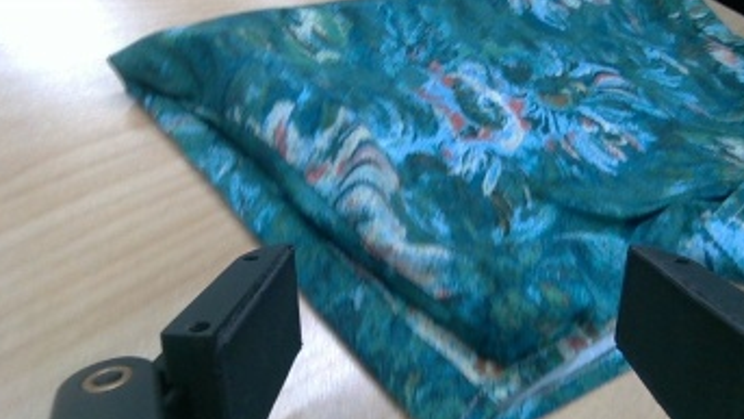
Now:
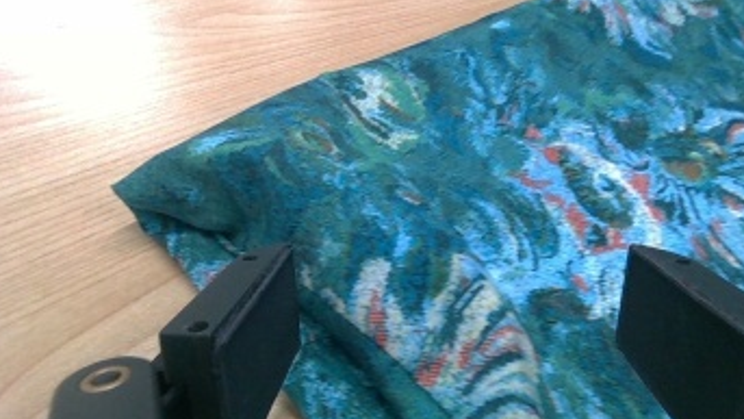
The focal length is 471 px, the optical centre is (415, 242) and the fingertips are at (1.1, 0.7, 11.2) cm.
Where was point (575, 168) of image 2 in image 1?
[465, 91]
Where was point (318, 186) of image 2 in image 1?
[250, 57]
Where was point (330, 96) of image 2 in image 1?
[273, 20]
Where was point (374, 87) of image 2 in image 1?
[308, 20]
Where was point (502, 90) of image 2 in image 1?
[413, 34]
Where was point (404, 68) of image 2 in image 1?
[334, 10]
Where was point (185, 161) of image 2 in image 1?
[160, 41]
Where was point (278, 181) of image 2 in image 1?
[222, 52]
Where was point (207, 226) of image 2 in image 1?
[174, 92]
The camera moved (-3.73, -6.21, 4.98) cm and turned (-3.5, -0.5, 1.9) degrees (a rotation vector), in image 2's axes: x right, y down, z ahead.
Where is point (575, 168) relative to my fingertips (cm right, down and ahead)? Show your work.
Match in image 1: (465, 91)
Lens distortion: small
Without the rotation = (465, 91) rotated by (3.5, 0.5, -1.9) degrees = (465, 57)
Disparity in y = 57 - 168 = -111 px
Pixels from centre = 57 - 242 = -185 px
Depth = (focal length * move down - pixels from centre * move ahead) / disparity = (471 * (-6.21) - (-185) * 4.98) / (-111) = (-2924.91 - (-921.3)) / (-111) = -2003.61 / (-111) = 18.1 cm
Right of the camera = (x - centre x) * depth / focal length = (575 - 415) * 18.1 / 471 = 6.1 cm
Down from the camera = (y - centre y) * depth / focal length = (168 - 242) * 18.1 / 471 = -2.8 cm
Offset = (right, down, depth) - fingertips = (6.1, -2.8, 18.1) - (1.1, 0.7, 11.2) = (5.0, -3.5, 6.9) cm
Would closing now pinch that exact spot? no
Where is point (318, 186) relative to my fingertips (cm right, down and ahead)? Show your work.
Match in image 1: (250, 57)
Lens distortion: small
Without the rotation = (250, 57) rotated by (3.5, 0.5, -1.9) degrees = (244, 29)
Disparity in y = 29 - 186 = -157 px
Pixels from centre = 29 - 242 = -213 px
Depth = (focal length * move down - pixels from centre * move ahead) / disparity = (471 * (-6.21) - (-213) * 4.98) / (-157) = (-2924.91 - (-1060.74)) / (-157) = -1864.17 / (-157) = 11.9 cm
Right of the camera = (x - centre x) * depth / focal length = (318 - 415) * 11.9 / 471 = -2.5 cm
Down from the camera = (y - centre y) * depth / focal length = (186 - 242) * 11.9 / 471 = -1.4 cm
Offset = (right, down, depth) - fingertips = (-2.5, -1.4, 11.9) - (1.1, 0.7, 11.2) = (-3.6, -2.1, 0.7) cm
Would closing now pinch that exact spot? maybe
